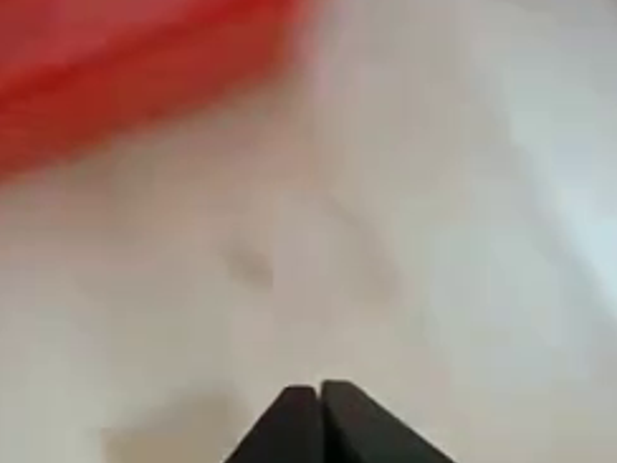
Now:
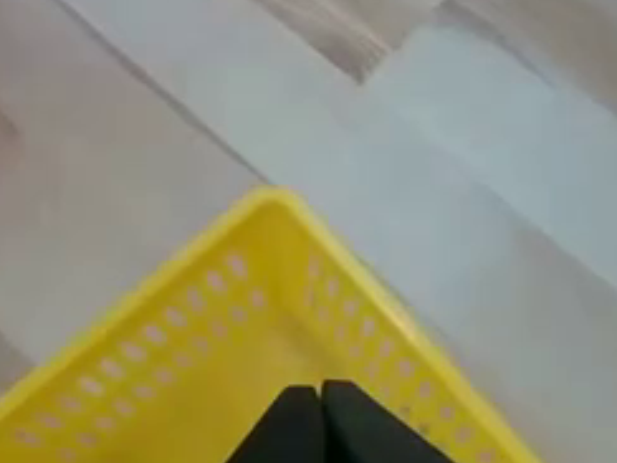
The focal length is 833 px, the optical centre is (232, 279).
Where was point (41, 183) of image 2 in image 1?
[403, 360]
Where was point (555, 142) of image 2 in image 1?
out of view
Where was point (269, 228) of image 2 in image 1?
out of view
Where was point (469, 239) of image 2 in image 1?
out of view
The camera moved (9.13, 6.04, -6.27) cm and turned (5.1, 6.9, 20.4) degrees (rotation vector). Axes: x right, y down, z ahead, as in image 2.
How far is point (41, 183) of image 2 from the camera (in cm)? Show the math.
In image 1: (403, 360)
Lens distortion: small
Corrected for the turn = (403, 360) rotated by (-5.1, -6.9, -20.4) degrees = (334, 385)
Parallax in x = 334 - 41 = 293 px
Pixels from centre = 334 - 232 = 102 px
Depth = (focal length * move right - pixels from centre * move ahead) / parallax = (833 * 9.13 - 102 * (-6.27)) / 293 = (7605.29 - (-639.54)) / 293 = 8244.83 / 293 = 28.1 cm
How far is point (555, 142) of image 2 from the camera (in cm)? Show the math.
In image 1: out of view, so can't triangulate
Depth by eye ~ 25.7 cm
